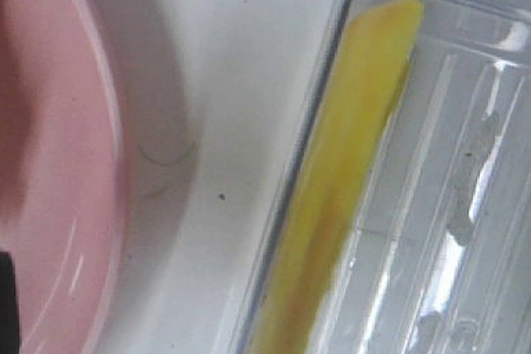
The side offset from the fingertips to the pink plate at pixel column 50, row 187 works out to 6cm to the left.
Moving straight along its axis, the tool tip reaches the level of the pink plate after 7cm.
